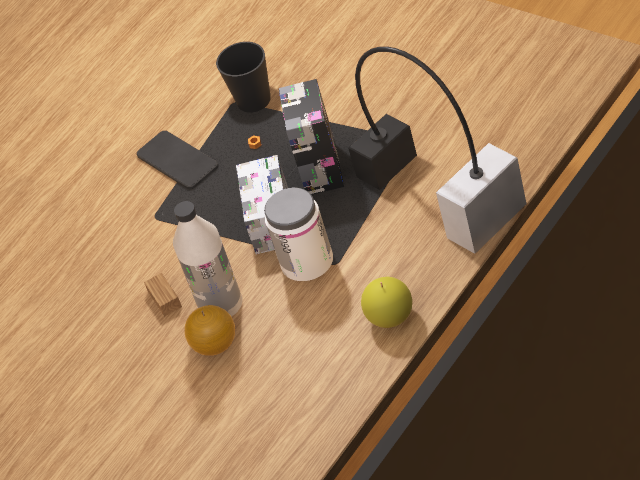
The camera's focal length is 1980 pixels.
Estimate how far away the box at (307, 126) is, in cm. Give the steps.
Physical span ≈ 17.4 cm
Edges: (295, 84), (325, 190)
Span in the image = √((325 - 295)² + (190 - 84)²) = 110 px
Depth = focal length · physical span / span in the image = 1980 · 17.4 / 110 = 313.2 cm
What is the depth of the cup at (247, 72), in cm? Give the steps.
Physical span ≈ 11.5 cm
Edges: (233, 44), (264, 106)
Span in the image = √((264 - 233)² + (106 - 44)²) = 69 px
Depth = focal length · physical span / span in the image = 1980 · 11.5 / 69 = 330.0 cm
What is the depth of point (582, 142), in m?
3.11
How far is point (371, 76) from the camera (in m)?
3.28
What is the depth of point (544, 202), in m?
4.06
